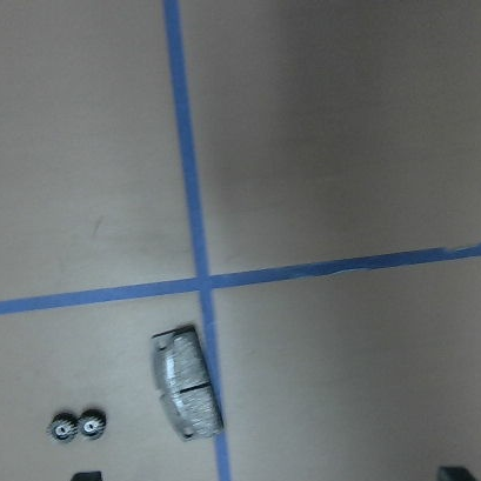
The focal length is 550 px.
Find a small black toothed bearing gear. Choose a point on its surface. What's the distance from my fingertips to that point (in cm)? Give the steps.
Where the fingertips would meet: pixel (266, 480), depth ≈ 16.0 cm
Small black toothed bearing gear: pixel (62, 428), depth ≈ 42.5 cm
Ahead = object depth - fingertip depth = 42.5 - 16.0 = 26.5 cm
Right of the fingertips ≈ -13.8 cm
Down from the fingertips ≈ 5.5 cm
Total distance = √(ahead² + right² + down²) = √(26.5² + (-13.8)² + 5.5²) = 30.4 cm
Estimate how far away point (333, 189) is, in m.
0.386
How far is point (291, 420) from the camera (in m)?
0.432
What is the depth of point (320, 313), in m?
0.409
